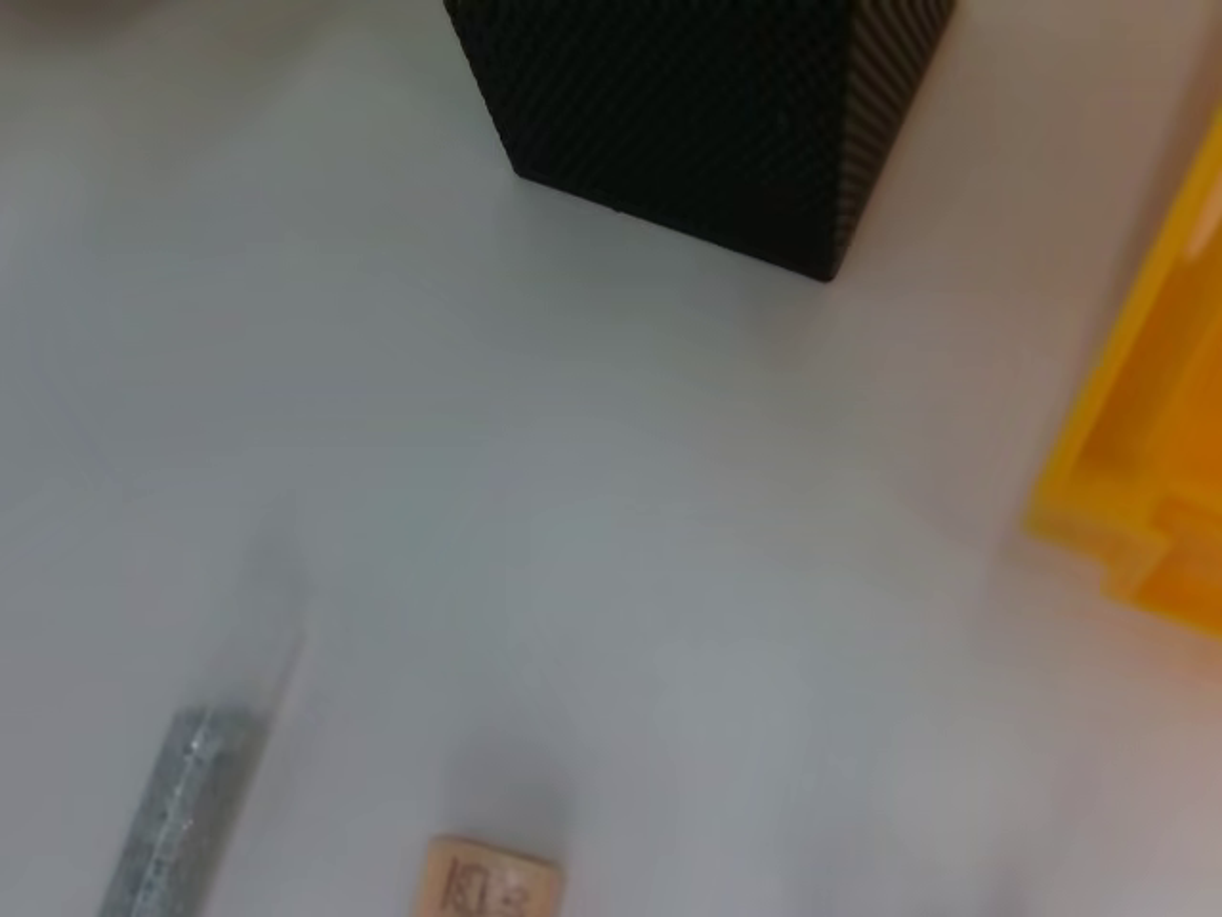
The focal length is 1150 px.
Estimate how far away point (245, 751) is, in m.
0.204
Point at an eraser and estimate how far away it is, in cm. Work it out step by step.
Location: (489, 883)
Edges: (421, 875), (564, 875)
Apparent span = 564 - 421 = 143 px
Physical span ≈ 2.3 cm
Distance = focal length × physical span / apparent span = 1150 × 2.3 / 143 = 18.5 cm
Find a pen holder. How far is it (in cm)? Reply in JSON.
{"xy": [707, 98], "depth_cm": 18.2}
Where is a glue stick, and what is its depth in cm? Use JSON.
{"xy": [193, 810], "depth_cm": 19.6}
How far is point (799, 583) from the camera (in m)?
0.205
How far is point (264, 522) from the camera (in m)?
0.223
